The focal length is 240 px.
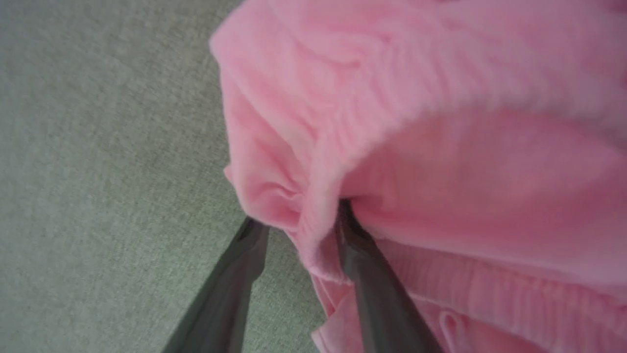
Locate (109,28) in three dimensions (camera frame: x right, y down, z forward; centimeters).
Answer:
(-8.9, -6.2, 10.1)

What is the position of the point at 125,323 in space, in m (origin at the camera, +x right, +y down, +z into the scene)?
(-0.095, 0.079, 0.118)

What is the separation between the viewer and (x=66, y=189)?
114 mm

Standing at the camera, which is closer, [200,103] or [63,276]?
[200,103]

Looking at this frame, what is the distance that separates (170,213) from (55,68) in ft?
0.302

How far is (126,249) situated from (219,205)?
55mm

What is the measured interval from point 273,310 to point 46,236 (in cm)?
12.9

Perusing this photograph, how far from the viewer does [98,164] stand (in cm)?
10.8

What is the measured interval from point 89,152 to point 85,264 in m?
0.058

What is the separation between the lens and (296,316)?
10.4 cm

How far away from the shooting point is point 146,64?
0.099 meters

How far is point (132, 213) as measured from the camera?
108 millimetres

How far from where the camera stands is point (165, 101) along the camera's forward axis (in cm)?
9.9

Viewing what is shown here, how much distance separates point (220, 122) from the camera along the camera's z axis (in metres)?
0.096

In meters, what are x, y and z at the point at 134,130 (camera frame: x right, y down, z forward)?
(-0.077, -0.017, 0.103)

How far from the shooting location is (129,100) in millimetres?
102

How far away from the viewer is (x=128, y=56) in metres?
0.100

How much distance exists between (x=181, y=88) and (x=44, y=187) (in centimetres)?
9.7

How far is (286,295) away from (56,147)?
0.133 m

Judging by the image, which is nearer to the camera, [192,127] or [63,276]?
[192,127]
